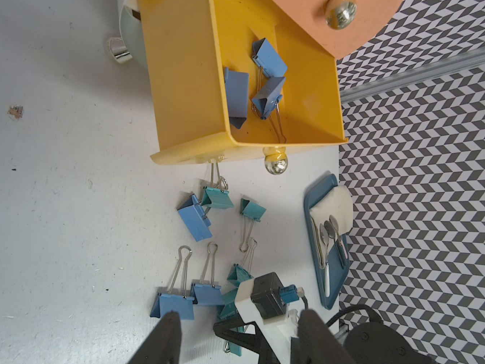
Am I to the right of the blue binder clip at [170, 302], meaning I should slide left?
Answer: yes
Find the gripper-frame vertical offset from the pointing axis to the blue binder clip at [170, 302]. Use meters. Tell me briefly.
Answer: The gripper should go 0.167 m down.
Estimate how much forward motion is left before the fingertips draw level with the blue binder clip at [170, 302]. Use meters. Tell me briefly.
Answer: 0.134 m in the pointing direction.
